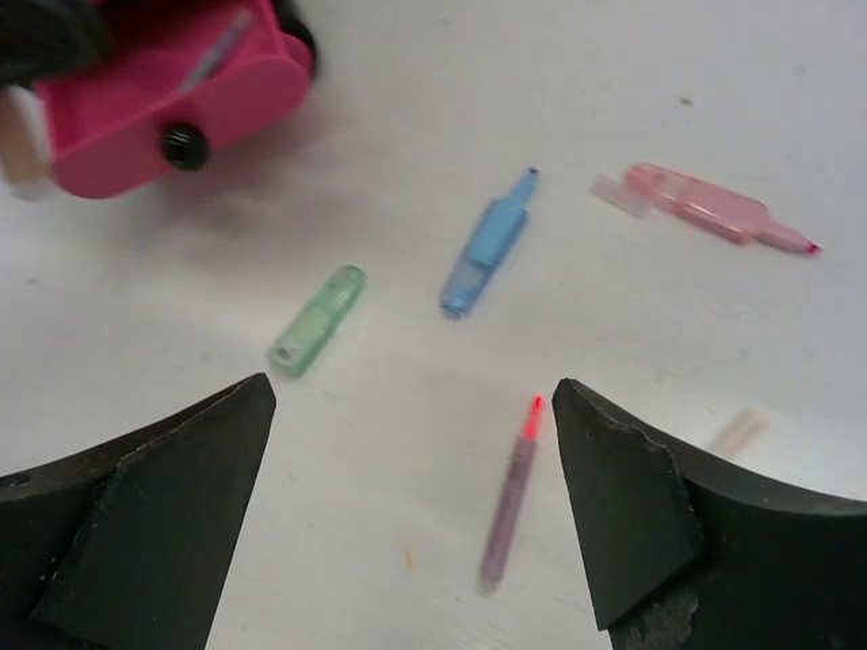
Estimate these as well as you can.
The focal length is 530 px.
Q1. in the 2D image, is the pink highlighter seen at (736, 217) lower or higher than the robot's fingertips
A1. higher

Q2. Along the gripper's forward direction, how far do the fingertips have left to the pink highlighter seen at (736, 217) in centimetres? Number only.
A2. 16.7

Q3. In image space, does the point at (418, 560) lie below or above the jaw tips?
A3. below

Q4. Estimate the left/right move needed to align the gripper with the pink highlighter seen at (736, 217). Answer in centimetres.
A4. 18.3 right

